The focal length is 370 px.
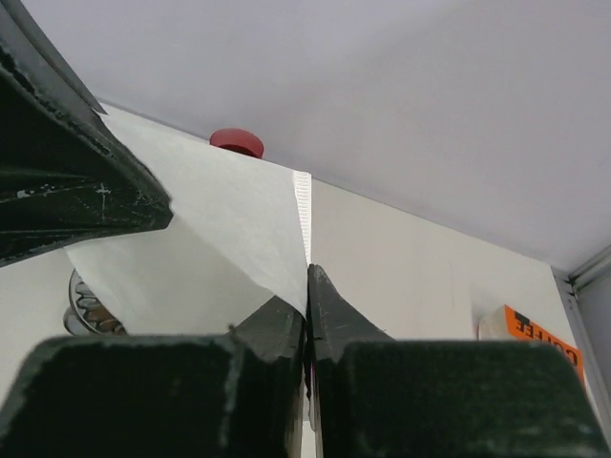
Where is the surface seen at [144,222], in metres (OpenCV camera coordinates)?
(-0.056, -0.003, 0.126)

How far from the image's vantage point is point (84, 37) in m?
0.624

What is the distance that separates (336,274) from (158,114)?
1.468 ft

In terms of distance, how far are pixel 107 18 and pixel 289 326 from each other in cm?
70.3

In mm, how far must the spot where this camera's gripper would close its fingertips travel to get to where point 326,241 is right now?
454

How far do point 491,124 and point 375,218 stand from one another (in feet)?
0.780

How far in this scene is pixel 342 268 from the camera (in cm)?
57.4

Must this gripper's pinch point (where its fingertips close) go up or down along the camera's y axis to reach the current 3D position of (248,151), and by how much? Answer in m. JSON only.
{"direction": "up", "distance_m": 0.131}

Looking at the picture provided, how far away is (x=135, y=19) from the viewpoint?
0.584 metres

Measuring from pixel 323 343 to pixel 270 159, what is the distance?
66.4 cm

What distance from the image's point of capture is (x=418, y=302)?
571 mm

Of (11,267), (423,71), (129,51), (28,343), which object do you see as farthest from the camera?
(129,51)

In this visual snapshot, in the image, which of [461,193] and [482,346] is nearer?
[482,346]

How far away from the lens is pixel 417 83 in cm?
55.7

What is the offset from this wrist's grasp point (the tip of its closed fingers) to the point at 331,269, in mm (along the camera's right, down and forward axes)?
(34, 40, 418)

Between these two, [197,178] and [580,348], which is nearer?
[197,178]

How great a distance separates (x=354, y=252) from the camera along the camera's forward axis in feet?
1.977

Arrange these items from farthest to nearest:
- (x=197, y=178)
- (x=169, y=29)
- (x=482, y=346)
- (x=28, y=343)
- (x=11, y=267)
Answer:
(x=169, y=29)
(x=11, y=267)
(x=28, y=343)
(x=197, y=178)
(x=482, y=346)

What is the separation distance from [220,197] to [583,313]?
804mm

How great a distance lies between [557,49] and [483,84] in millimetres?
94

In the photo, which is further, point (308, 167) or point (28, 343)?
point (308, 167)

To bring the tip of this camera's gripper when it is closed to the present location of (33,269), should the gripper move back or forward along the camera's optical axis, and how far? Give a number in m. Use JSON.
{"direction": "forward", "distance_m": 0.291}

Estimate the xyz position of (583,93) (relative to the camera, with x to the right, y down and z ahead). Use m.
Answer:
(0.385, -0.194, 0.519)

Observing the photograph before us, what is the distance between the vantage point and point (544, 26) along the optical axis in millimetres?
475

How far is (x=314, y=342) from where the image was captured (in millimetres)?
77

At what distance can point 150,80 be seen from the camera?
2.136ft

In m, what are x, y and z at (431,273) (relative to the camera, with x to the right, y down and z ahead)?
(0.203, 0.069, 0.620)
